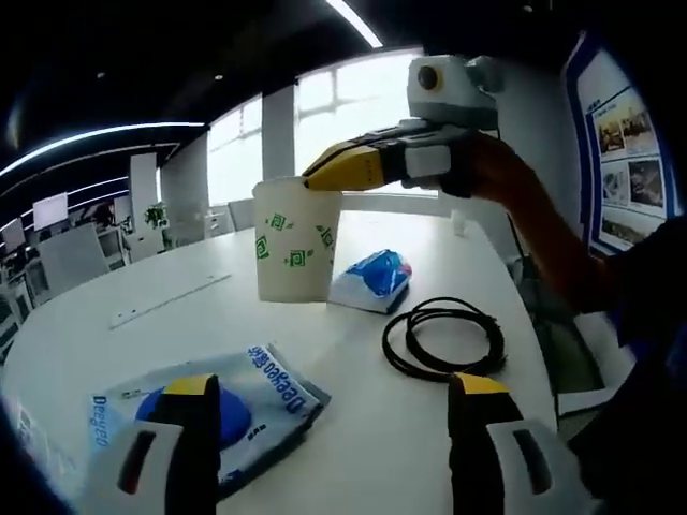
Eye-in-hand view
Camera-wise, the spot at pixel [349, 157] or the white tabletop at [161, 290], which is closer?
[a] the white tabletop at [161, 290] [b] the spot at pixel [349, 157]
b

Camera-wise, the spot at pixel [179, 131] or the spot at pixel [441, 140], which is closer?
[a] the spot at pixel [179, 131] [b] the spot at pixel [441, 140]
b

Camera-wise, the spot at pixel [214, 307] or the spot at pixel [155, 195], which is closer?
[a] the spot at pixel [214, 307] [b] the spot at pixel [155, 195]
a

